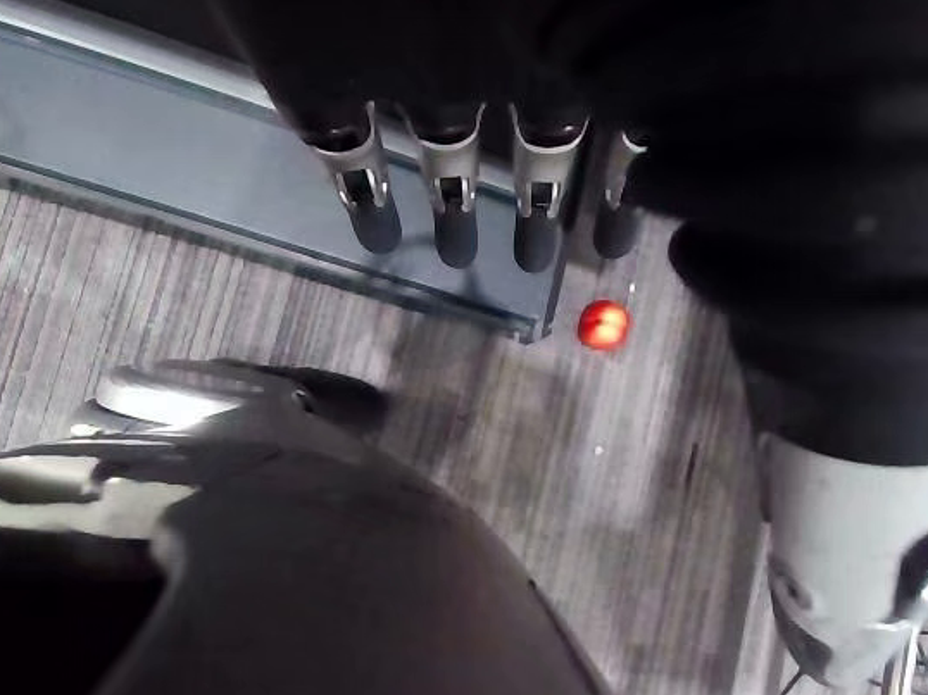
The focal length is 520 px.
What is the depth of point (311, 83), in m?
0.082
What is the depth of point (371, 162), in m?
0.130
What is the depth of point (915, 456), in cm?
7.6
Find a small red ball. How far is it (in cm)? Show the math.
Location: (604, 321)
Endpoints: (578, 325), (628, 325)
Span in the image = 628 - 578 = 50 px
True span: about 5.2 cm
Depth = focal length * true span / span in the image = 520 * 5.2 / 50 = 54.1 cm
